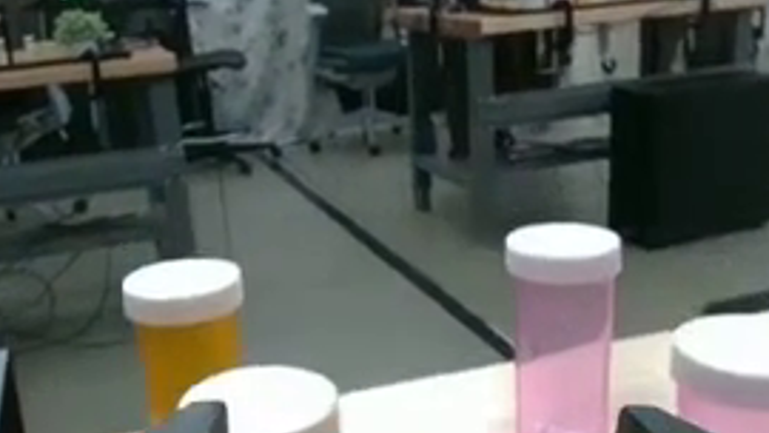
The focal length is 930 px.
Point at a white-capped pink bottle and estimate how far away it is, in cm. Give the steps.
Position in the image: (562, 254)
Edges: (516, 353), (610, 353)
Apparent size = 610 − 516 = 94 px
Actual size ≈ 2.1 cm
Distance from the camera = focal length × actual size ÷ apparent size = 930 × 2.1 ÷ 94 = 20.8 cm
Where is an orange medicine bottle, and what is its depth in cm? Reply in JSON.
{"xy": [277, 400], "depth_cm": 14.8}
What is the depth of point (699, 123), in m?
3.200
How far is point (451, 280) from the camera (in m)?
3.060
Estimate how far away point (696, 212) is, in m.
3.304
